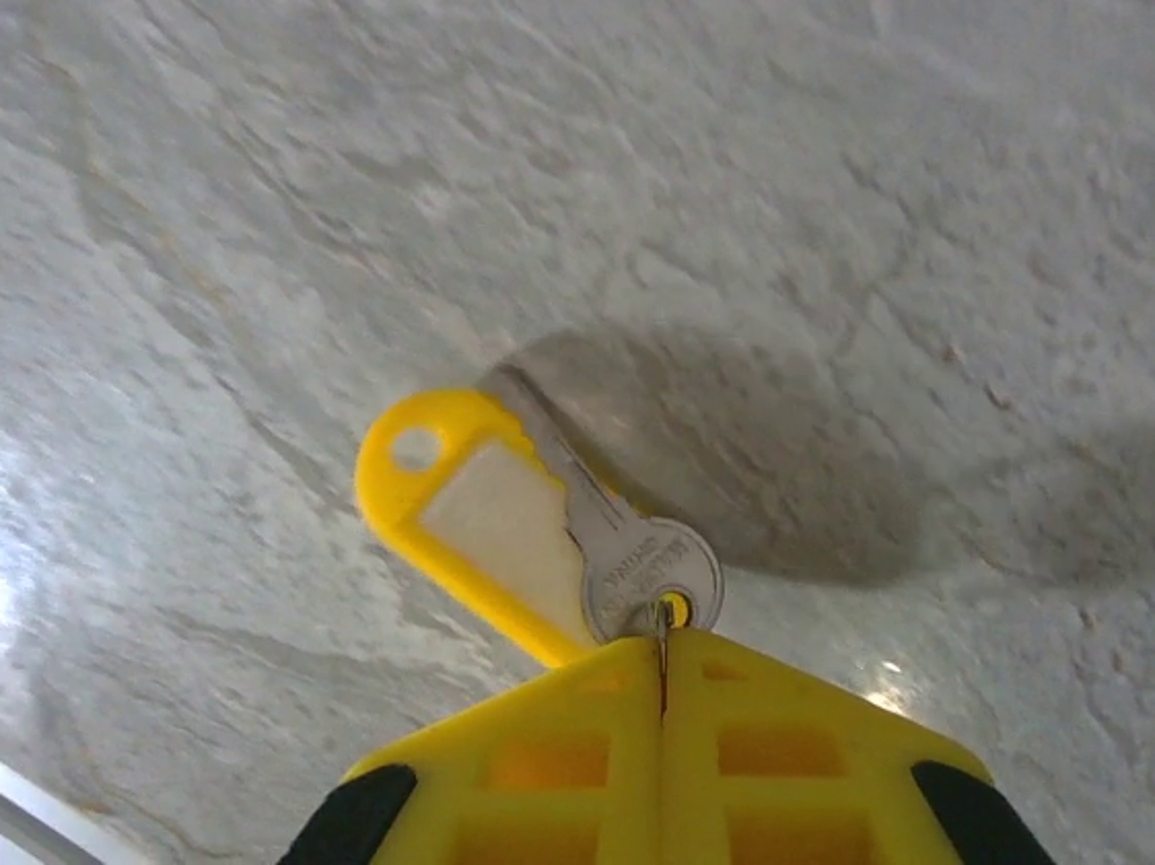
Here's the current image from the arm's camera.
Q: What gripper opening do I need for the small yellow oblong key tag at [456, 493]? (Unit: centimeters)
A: The breadth of the small yellow oblong key tag at [456, 493] is about 2.0 centimeters.
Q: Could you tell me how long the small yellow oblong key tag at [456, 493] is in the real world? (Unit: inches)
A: The span of the small yellow oblong key tag at [456, 493] along its longest direction is 1.4 inches.
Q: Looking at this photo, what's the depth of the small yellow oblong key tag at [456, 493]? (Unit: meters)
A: The camera sees the small yellow oblong key tag at [456, 493] at a depth of 0.103 meters.
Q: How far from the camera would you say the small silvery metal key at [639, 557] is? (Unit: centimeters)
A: The small silvery metal key at [639, 557] is at a depth of 10.4 centimeters.
